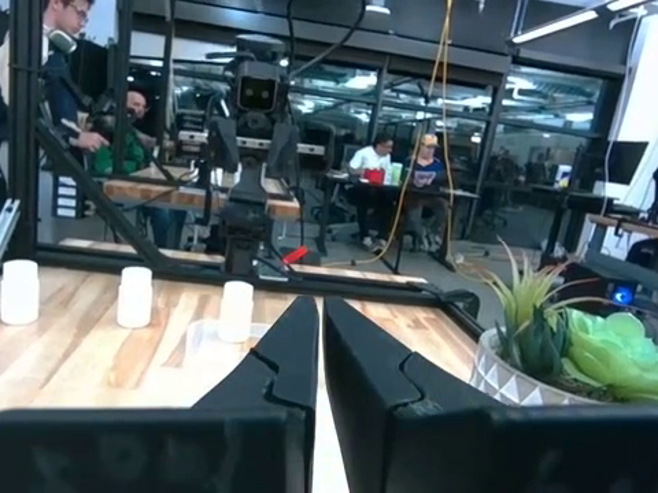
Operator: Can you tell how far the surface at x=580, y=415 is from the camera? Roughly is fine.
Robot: 4 cm
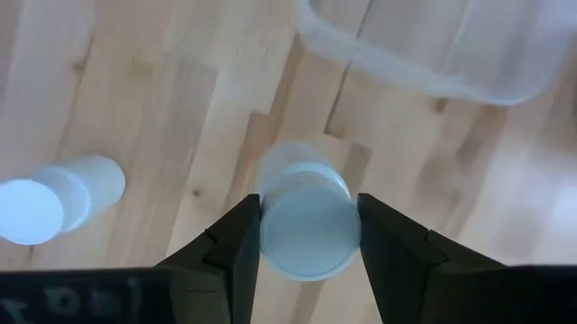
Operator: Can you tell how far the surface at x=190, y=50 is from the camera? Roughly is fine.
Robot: 21 cm
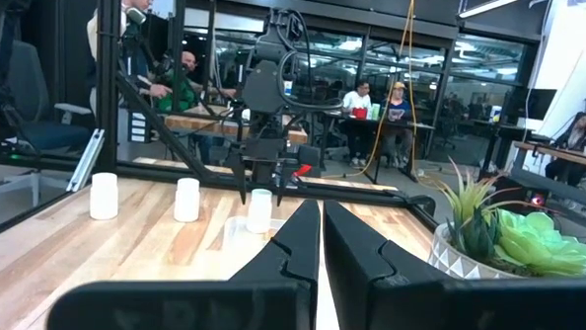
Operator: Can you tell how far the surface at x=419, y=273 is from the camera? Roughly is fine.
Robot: 6 cm
